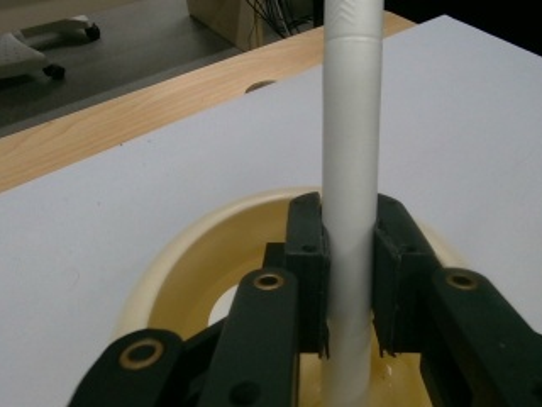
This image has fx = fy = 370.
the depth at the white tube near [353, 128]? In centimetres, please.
Depth: 8.0cm.
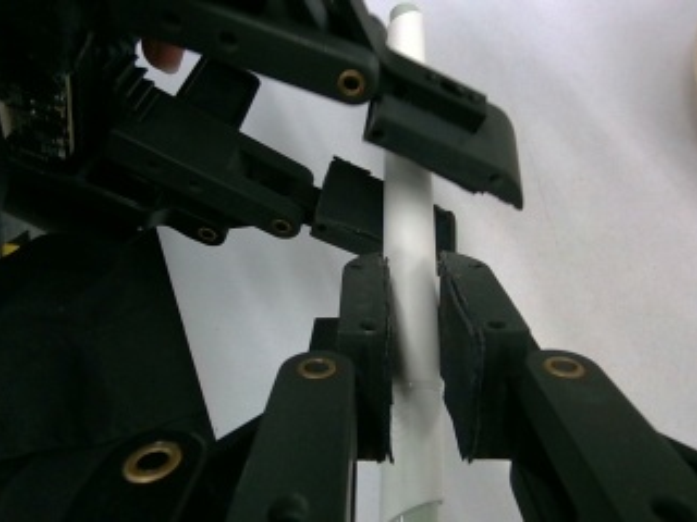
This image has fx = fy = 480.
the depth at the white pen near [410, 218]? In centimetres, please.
Depth: 9.6cm.
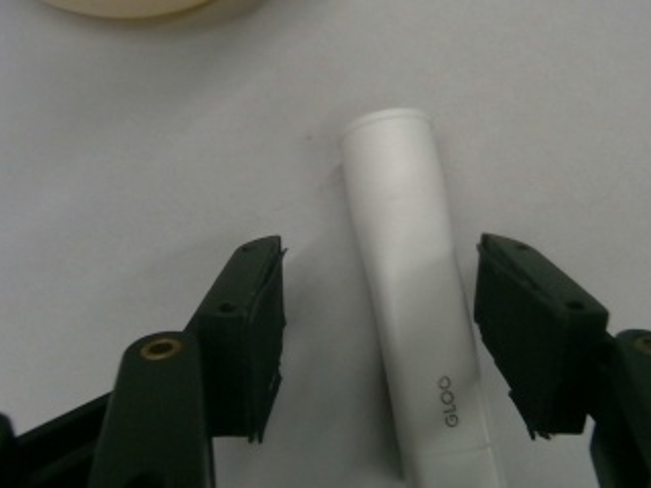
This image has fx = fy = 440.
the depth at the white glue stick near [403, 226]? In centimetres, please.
Depth: 10.0cm.
